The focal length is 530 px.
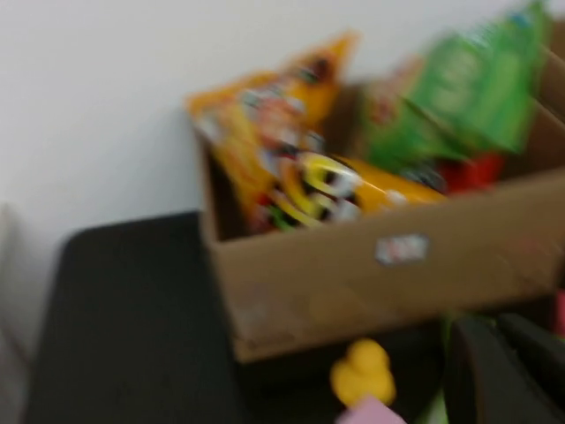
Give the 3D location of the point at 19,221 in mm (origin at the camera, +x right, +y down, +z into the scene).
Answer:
(-300, 3, 622)

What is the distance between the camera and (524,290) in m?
0.51

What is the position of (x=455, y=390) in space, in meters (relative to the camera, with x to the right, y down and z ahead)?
(0.035, 0.034, 0.106)

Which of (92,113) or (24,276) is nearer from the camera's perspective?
(92,113)

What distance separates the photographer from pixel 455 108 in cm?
38.5

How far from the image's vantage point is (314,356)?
48.6 cm

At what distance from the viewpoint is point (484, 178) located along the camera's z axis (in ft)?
1.37

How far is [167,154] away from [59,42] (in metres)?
0.16

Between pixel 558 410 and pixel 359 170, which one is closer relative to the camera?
pixel 558 410

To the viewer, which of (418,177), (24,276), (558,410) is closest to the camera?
(558,410)

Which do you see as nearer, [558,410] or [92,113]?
[558,410]

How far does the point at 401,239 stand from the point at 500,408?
0.34 metres

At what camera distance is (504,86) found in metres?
0.37

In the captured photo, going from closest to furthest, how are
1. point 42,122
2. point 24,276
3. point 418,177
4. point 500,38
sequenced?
1. point 500,38
2. point 418,177
3. point 42,122
4. point 24,276

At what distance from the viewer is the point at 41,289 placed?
69.6cm

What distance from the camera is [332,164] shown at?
417 mm

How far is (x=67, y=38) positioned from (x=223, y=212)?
218mm

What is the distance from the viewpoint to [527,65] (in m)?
0.38

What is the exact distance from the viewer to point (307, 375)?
1.548ft

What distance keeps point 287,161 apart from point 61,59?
0.26m

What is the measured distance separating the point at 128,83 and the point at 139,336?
0.25 meters

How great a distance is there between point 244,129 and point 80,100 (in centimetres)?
20.3

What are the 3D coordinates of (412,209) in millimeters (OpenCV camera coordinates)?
(98, -7, 392)
